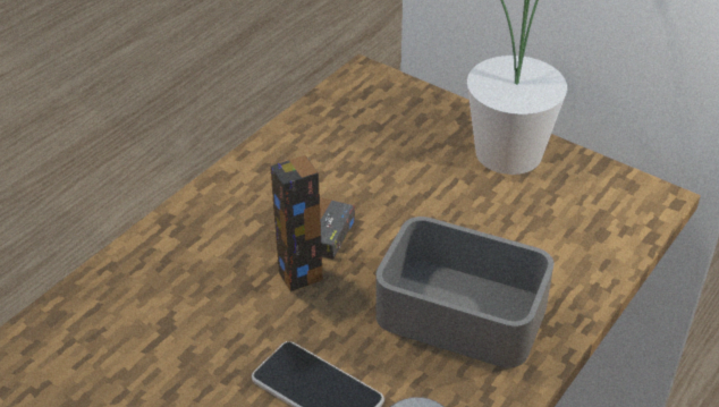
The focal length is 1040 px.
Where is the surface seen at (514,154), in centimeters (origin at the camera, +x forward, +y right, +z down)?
(144.7, 21.7, -6.8)

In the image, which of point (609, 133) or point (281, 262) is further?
point (609, 133)

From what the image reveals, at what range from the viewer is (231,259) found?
53.45 inches

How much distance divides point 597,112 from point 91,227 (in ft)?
4.81

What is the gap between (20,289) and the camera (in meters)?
2.49

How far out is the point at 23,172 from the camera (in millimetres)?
2809

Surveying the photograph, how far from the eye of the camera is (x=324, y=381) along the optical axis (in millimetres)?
1198

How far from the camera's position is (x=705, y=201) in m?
1.63

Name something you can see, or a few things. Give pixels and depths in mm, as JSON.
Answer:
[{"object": "box", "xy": [297, 222], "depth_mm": 1241}, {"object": "phone", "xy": [318, 389], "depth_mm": 1189}, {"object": "bin", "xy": [465, 282], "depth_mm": 1319}]

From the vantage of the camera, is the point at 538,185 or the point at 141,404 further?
the point at 538,185

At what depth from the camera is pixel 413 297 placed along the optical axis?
1.21 meters

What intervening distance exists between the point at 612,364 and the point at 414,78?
2.364 feet

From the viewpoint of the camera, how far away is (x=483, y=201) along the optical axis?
143.9 cm

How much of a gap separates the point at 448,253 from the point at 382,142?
0.28 metres

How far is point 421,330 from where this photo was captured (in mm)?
1237

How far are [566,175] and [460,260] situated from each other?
25.8cm

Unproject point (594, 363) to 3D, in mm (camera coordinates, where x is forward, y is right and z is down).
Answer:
(2006, 458, 311)
